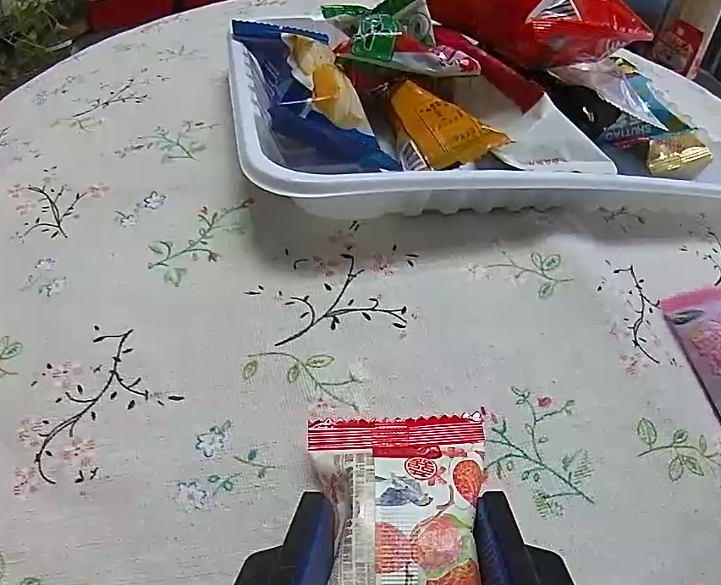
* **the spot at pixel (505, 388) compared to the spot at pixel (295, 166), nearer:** spot at pixel (505, 388)
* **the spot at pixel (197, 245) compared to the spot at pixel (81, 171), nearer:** spot at pixel (197, 245)
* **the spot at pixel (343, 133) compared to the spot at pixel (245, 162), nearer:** spot at pixel (245, 162)
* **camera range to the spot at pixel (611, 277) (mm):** 204
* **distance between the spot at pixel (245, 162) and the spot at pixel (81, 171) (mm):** 112
